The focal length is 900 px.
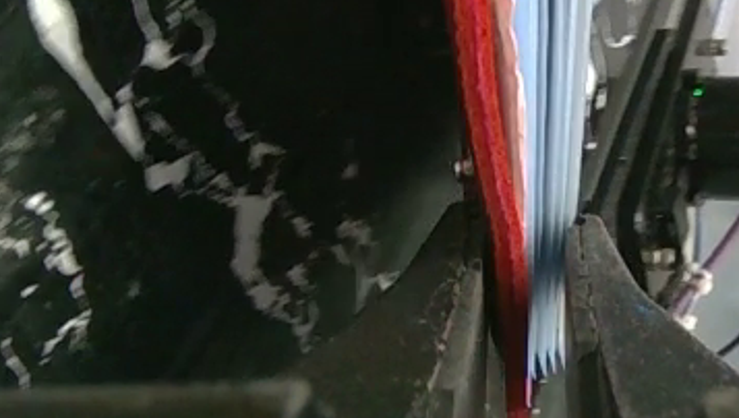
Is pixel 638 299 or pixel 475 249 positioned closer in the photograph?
pixel 638 299

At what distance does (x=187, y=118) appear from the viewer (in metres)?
0.137

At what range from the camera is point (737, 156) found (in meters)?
0.392

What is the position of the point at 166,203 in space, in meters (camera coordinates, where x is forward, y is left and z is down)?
(0.136, 0.028, -0.001)

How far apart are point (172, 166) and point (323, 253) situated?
0.043m

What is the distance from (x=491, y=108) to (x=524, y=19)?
1.1 cm

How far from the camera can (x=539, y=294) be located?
0.121 meters

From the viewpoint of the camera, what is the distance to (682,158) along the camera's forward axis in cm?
40.2

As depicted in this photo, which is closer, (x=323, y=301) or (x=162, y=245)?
(x=162, y=245)

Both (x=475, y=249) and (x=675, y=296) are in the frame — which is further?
(x=675, y=296)

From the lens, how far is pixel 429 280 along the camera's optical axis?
110 millimetres

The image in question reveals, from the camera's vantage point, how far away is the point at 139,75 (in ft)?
0.423

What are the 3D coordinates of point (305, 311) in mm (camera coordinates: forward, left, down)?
(167, 10, 18)

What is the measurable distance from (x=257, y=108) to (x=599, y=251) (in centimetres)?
6.3

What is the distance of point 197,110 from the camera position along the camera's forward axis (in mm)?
139

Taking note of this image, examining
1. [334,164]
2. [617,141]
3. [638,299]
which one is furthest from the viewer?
[617,141]

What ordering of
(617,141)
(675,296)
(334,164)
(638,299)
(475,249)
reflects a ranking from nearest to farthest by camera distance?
(638,299) → (475,249) → (334,164) → (617,141) → (675,296)

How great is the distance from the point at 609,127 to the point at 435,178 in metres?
0.153

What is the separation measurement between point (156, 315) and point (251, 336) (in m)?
0.022

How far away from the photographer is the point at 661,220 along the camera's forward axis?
380 millimetres

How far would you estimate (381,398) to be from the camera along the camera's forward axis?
76 millimetres

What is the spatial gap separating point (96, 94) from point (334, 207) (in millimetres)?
59

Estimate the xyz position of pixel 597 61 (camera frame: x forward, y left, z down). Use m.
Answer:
(0.311, -0.082, -0.053)
